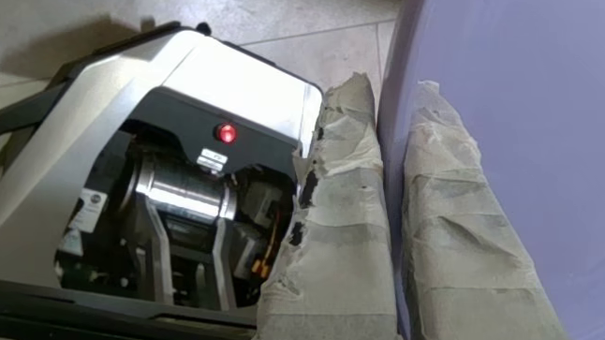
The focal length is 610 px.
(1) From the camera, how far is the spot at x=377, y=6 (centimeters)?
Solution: 120.7 centimeters
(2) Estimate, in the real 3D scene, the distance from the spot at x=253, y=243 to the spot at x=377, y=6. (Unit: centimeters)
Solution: 53.8 centimeters
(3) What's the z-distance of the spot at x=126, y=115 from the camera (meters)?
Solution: 0.830 meters
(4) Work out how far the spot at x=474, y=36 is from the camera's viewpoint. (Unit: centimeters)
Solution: 15.1 centimeters
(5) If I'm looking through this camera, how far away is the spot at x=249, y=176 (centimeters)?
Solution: 98.5 centimeters
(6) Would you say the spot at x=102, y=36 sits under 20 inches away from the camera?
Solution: No
